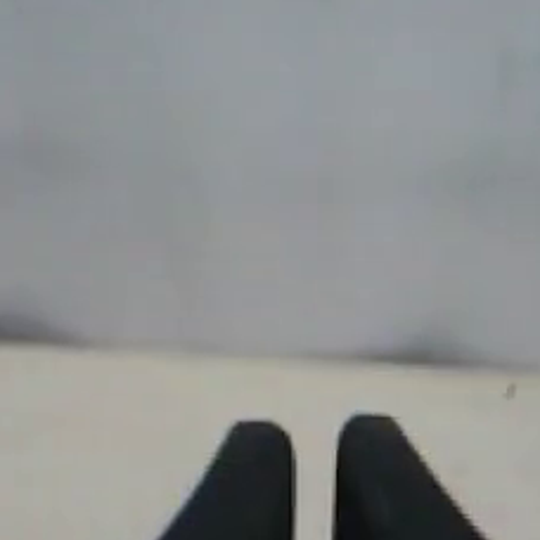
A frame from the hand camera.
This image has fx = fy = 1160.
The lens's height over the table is 0.437 m.
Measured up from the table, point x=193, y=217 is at 0.085 m.
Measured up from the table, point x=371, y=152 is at 0.130 m.
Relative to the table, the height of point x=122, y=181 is 0.103 m.
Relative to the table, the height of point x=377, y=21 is 0.197 m.
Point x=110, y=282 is 0.039 m above the table.
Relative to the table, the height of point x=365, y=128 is 0.143 m.
